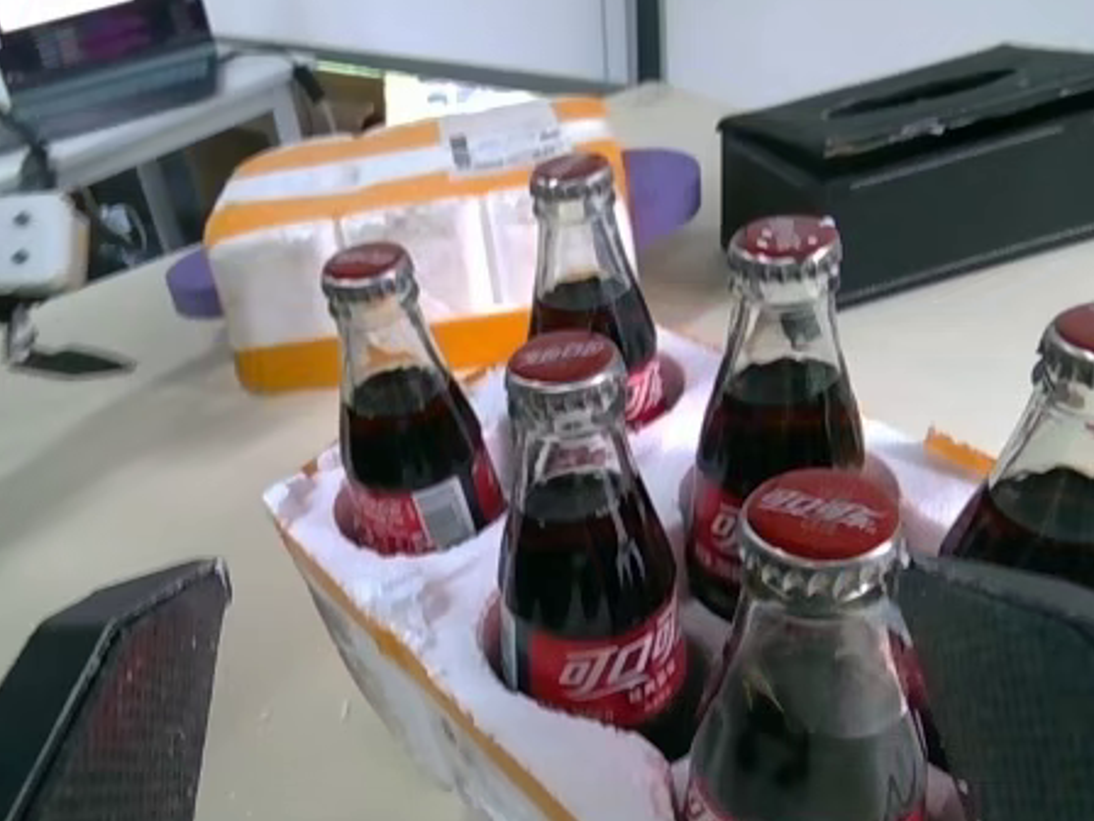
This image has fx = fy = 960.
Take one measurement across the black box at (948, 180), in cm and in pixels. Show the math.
Real size ≈ 12.8 cm
Opposite edges: (919, 69), (972, 267)
Apparent size = √((972 - 919)² + (267 - 69)²) = 205 px
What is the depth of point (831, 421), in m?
0.261
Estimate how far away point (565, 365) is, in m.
0.220
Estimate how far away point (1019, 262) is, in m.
0.574
